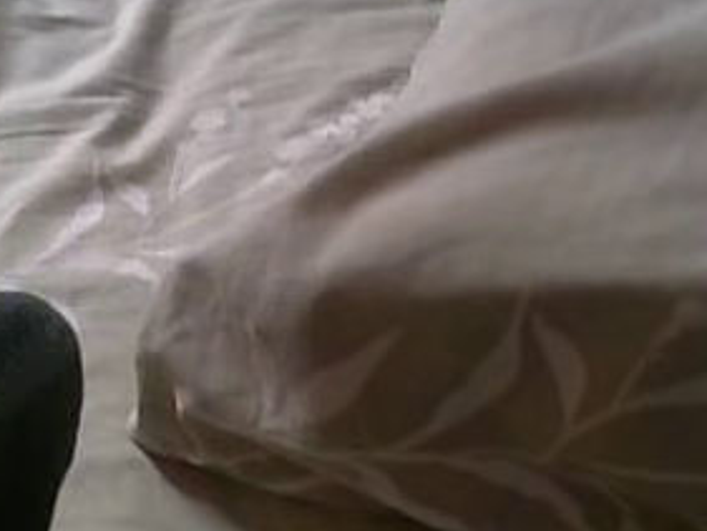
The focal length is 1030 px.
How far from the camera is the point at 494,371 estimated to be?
0.26 meters

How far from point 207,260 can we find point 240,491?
78mm

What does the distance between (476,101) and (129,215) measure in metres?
0.19

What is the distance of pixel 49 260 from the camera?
402 mm

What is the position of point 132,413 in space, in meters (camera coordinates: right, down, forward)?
(-0.076, 0.051, 0.345)

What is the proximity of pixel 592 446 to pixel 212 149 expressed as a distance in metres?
0.24

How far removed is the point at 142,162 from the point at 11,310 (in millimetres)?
359

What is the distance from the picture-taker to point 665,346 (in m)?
0.24

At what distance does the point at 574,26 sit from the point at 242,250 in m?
0.12

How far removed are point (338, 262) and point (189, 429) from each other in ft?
0.27

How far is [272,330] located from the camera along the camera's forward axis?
0.28 metres

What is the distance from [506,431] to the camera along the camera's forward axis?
0.871 ft

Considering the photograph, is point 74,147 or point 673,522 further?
point 74,147

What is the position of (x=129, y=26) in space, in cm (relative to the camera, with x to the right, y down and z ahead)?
(-11.3, -12.0, 51.3)

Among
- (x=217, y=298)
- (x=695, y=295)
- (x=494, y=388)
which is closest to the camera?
(x=695, y=295)

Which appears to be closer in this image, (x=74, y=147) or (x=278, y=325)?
(x=278, y=325)

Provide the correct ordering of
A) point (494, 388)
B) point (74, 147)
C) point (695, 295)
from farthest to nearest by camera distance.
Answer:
point (74, 147)
point (494, 388)
point (695, 295)

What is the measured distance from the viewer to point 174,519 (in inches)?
12.34

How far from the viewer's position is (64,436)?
3.82 inches

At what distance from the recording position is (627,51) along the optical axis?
0.29m

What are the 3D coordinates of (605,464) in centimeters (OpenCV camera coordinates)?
(6.4, 5.1, 25.9)

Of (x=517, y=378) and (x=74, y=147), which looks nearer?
(x=517, y=378)

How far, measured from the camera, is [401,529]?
0.30 metres
